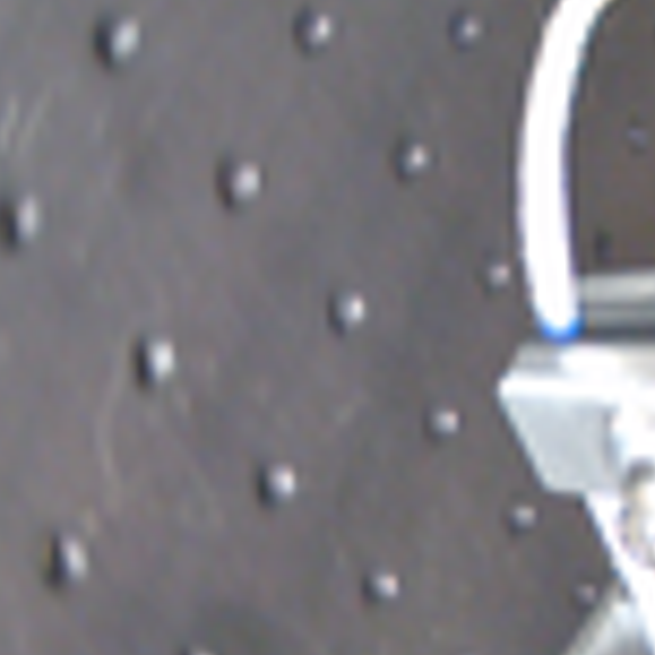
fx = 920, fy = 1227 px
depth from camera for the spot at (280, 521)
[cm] 14.1 centimeters
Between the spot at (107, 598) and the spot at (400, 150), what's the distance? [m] 0.077 meters
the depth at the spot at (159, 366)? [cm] 13.2 centimeters
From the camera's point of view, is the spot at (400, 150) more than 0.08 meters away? yep
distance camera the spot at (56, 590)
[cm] 12.0 centimeters
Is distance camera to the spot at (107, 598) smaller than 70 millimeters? nope
